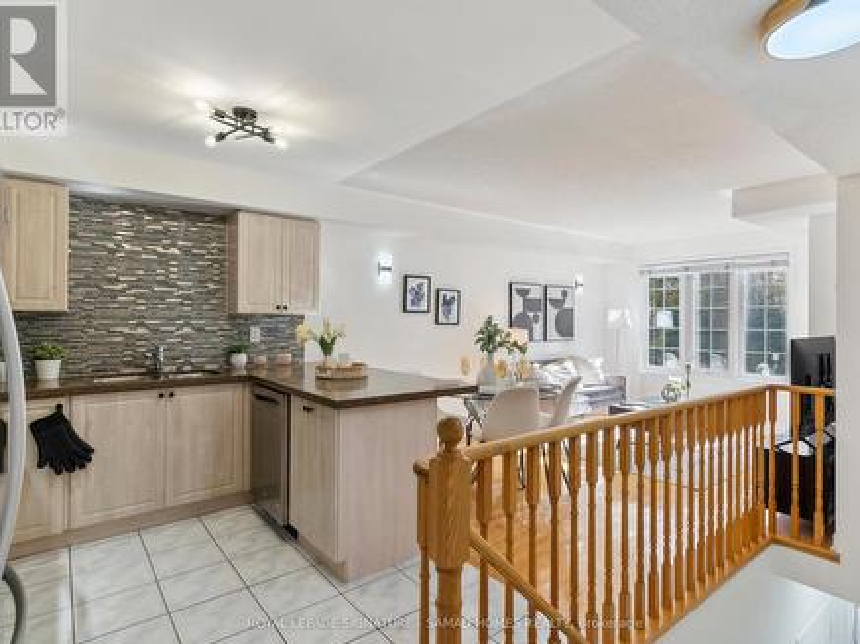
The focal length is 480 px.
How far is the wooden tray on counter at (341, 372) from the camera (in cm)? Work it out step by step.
Edges: (315, 372), (368, 370)
Physical size ≈ 35.3 cm
Size in pixels = sqrt((368 - 315)^2 + (372 - 370)^2) = 53 px
Depth = focal length * physical size / size in pixels = 480 * 35.3 / 53 = 319.7 cm
